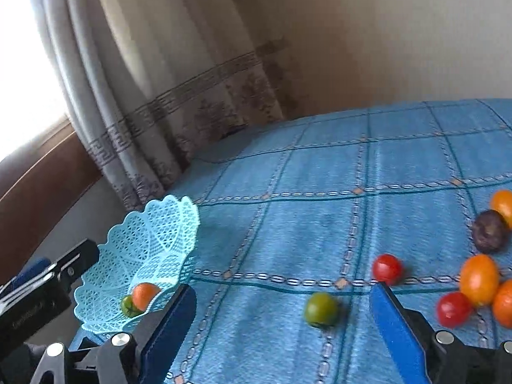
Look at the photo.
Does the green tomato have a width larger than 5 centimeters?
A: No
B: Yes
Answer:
A
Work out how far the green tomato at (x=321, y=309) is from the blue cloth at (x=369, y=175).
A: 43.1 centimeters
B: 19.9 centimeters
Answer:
B
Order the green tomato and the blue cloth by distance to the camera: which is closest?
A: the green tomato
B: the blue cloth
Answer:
A
